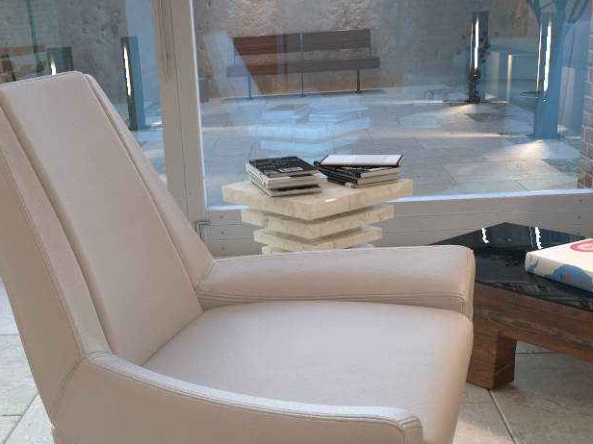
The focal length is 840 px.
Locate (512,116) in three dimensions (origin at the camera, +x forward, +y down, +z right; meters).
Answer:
(4.00, -0.47, 0.97)

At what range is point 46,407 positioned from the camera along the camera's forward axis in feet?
5.19

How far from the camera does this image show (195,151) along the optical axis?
13.0 ft

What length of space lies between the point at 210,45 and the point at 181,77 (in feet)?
0.64

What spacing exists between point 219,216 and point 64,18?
1.14 m

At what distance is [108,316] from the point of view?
5.45ft

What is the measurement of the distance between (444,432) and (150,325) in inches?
27.7

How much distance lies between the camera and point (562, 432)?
2.24 meters

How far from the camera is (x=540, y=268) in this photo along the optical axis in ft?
8.00

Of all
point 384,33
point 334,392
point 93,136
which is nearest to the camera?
point 334,392

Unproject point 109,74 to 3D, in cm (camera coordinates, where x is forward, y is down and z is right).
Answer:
(394, -68, -87)

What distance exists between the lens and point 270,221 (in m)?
3.04

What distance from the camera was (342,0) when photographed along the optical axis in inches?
153

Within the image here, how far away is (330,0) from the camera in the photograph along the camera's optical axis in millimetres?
3877

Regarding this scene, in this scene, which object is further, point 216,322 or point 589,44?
point 589,44

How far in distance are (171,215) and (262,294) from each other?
0.96 ft

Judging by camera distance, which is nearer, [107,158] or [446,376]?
[446,376]

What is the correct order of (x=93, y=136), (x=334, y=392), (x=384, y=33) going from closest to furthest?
(x=334, y=392)
(x=93, y=136)
(x=384, y=33)

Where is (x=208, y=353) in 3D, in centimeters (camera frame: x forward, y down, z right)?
(176, 28, -19)

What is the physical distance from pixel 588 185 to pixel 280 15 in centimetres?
162

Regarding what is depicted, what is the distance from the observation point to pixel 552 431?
2.25 m

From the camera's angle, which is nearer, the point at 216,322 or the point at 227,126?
the point at 216,322

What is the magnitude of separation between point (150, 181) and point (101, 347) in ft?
1.74
